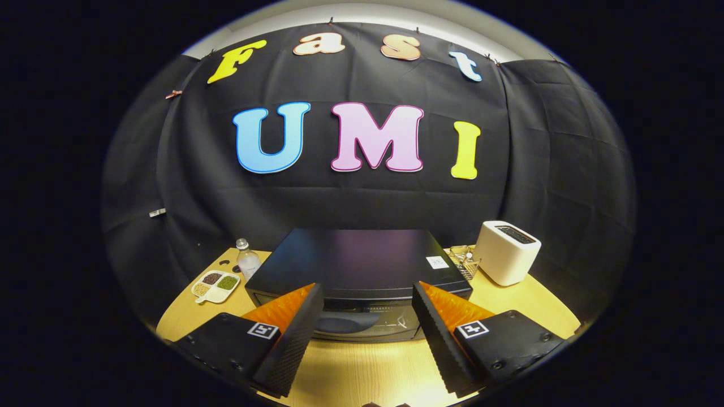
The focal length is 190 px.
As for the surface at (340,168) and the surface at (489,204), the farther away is the surface at (489,204).
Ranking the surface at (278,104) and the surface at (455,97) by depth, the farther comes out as the surface at (455,97).
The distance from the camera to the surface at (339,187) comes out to 68 cm.
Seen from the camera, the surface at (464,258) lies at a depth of 48 cm.
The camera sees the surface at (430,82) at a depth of 59 cm.
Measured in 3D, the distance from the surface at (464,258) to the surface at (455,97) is 79 cm.
